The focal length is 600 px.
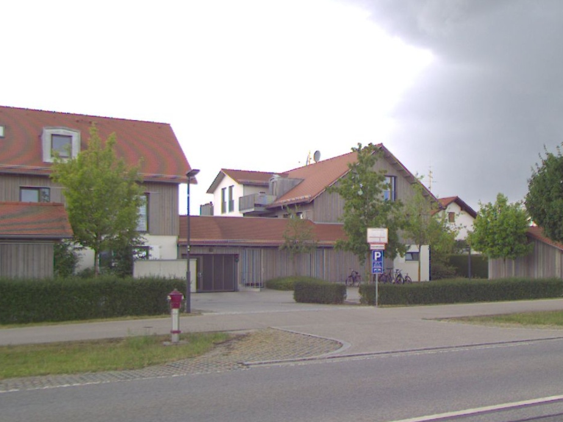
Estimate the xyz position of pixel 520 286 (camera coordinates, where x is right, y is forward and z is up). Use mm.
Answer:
(10175, 24713, -3084)

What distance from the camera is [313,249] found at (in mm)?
38670

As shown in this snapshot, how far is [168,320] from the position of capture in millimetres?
15825

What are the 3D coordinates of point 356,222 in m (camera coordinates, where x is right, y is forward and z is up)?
(2.83, 22.32, -0.44)

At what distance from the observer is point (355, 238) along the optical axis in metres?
22.3

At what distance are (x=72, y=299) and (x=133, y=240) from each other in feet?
48.2

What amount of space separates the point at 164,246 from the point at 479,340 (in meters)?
25.9

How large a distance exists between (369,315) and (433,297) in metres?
6.93

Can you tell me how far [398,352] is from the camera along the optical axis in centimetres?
940

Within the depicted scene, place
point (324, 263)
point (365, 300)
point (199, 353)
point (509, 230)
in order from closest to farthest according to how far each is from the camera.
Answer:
point (199, 353)
point (365, 300)
point (509, 230)
point (324, 263)

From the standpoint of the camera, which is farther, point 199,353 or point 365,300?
point 365,300

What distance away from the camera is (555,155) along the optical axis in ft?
59.2

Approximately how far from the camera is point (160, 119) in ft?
132

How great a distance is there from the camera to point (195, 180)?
34.5m

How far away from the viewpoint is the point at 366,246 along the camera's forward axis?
22347 millimetres

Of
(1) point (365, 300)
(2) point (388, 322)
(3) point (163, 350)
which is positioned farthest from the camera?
(1) point (365, 300)

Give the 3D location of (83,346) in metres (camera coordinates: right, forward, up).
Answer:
(-4.02, 12.50, -2.67)

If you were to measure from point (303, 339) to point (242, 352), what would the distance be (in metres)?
1.72

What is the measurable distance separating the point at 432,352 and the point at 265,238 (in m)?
27.9

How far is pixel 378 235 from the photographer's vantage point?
21.5m

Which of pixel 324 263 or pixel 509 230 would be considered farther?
pixel 324 263

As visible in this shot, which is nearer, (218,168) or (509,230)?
(509,230)

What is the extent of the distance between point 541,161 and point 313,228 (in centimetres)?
2276
